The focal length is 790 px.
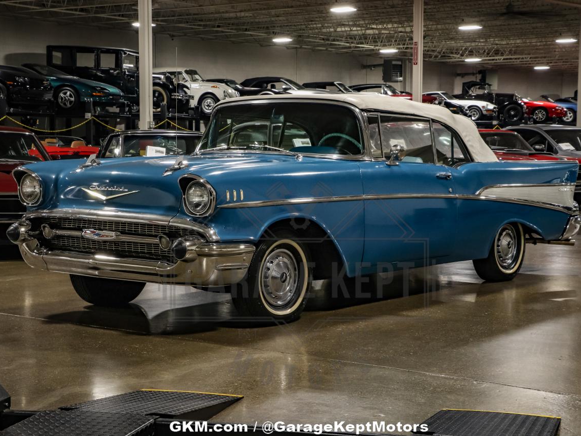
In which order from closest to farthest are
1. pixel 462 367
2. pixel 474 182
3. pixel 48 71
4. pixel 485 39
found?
pixel 462 367, pixel 474 182, pixel 48 71, pixel 485 39

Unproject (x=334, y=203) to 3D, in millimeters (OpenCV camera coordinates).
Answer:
(301, -102, 5399)

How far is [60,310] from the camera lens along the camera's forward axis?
5865mm

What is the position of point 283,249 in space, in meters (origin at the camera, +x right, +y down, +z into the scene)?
(-0.04, 0.21, 5.23)

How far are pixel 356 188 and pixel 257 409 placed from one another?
2371 mm

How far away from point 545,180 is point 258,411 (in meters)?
4.57

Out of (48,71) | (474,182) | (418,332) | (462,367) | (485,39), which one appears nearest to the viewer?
(462,367)

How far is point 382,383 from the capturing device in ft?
12.9

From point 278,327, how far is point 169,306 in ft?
3.83

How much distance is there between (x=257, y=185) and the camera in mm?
4987

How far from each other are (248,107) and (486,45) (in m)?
34.7

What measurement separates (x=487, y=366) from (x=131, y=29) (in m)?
29.3

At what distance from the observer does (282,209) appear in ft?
16.7

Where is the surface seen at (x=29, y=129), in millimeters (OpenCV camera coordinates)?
(-5730, -1955, 17398)

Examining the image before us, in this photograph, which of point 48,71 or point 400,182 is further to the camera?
point 48,71

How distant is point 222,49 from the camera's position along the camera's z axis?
34.9m

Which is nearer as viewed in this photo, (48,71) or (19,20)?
(48,71)

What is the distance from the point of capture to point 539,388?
3853mm

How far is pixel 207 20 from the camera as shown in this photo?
1189 inches

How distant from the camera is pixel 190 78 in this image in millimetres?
22927

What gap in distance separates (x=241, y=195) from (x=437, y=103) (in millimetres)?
22875

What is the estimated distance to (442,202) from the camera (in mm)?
6193

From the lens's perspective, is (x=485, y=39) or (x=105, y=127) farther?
(x=485, y=39)
